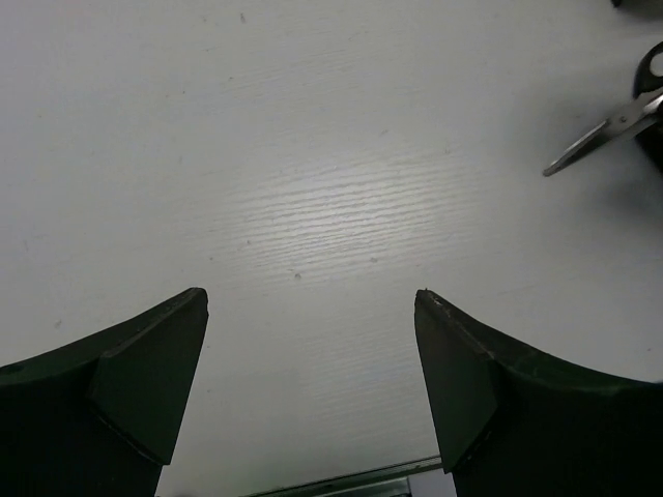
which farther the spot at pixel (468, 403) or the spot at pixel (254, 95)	the spot at pixel (254, 95)
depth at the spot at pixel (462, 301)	277 millimeters
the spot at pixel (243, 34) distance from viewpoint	318 millimeters
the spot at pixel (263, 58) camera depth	313 millimeters
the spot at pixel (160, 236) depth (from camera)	289 millimeters
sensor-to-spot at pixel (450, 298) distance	278 millimeters
